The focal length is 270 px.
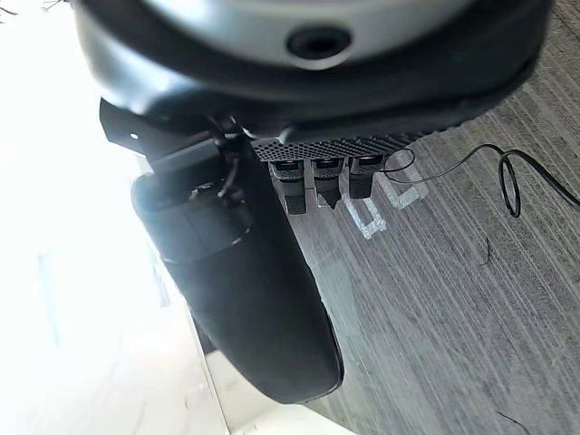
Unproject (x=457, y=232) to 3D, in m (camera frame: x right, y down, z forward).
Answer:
(0.457, 0.018, 0.750)

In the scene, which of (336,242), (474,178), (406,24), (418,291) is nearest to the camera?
(406,24)

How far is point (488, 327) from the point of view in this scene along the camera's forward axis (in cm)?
74.9

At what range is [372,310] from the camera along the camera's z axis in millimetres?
1182

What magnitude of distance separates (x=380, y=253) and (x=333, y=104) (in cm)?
105.3

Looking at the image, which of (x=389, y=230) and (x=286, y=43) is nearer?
(x=286, y=43)

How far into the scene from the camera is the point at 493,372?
2.522ft

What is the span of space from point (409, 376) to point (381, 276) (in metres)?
0.415

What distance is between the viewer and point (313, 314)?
74mm

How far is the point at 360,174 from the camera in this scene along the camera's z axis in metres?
0.161

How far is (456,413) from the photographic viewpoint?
0.926m

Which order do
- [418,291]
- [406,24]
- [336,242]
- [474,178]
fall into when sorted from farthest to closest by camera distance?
[336,242] > [418,291] > [474,178] > [406,24]

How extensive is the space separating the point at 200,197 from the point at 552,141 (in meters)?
0.715

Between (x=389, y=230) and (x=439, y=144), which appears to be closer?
(x=439, y=144)

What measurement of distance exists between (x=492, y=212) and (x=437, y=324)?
43.1cm

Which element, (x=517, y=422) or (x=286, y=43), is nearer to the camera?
(x=286, y=43)

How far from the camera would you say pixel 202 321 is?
7.0 centimetres

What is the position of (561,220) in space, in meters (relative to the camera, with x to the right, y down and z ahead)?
(0.544, -0.010, 0.546)

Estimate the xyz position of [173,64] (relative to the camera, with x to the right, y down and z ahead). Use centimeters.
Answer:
(-1.8, -2.5, 4.3)

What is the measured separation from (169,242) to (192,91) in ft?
0.103

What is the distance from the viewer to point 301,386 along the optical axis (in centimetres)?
7.9

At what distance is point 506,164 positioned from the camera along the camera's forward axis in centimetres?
60.2
